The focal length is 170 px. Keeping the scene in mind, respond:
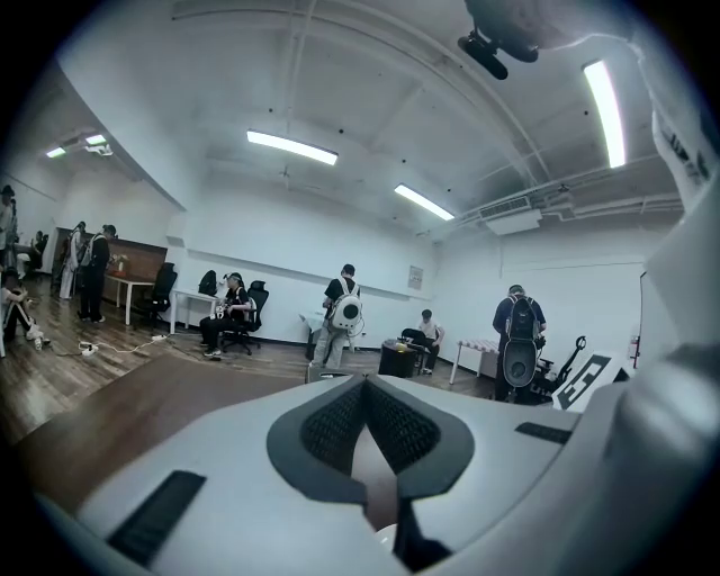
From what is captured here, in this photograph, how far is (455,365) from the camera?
102.03 inches

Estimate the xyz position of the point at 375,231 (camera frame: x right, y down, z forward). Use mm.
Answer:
(267, -1442, 3943)

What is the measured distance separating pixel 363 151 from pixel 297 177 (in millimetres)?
1467

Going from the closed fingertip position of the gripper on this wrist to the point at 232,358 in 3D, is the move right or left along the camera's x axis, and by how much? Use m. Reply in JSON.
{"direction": "left", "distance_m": 1.938}

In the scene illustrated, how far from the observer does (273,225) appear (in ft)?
10.11

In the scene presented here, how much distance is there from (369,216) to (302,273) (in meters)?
2.08

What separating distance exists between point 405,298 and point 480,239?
238.7 centimetres

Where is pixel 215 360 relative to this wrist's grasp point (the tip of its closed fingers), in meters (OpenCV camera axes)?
(-2.056, 0.907, 1.691)

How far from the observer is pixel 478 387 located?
240.9 cm

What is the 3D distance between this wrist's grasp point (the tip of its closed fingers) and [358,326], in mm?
3835

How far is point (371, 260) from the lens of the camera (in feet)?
12.88

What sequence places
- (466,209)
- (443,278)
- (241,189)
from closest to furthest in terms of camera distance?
(241,189) → (466,209) → (443,278)

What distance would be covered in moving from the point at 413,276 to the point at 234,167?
485.5cm

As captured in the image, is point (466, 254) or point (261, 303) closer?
point (261, 303)

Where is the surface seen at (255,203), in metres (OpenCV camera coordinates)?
(-2.212, -1.805, 2.905)

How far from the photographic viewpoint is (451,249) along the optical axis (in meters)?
4.25

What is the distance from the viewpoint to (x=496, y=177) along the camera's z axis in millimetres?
2160

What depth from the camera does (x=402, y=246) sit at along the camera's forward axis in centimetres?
424.8

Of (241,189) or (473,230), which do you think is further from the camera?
(473,230)

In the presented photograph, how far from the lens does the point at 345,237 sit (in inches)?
144.89

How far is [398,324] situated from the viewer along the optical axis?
168.69 inches

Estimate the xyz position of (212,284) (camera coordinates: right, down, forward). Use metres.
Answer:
(-2.749, -0.126, 2.470)

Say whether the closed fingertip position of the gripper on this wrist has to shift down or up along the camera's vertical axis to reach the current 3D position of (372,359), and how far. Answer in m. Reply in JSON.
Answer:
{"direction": "down", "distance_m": 1.361}

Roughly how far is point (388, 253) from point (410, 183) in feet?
5.50

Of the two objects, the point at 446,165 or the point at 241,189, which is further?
the point at 241,189

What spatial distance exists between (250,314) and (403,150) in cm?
357.6

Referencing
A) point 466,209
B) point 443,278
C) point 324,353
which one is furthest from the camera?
point 443,278
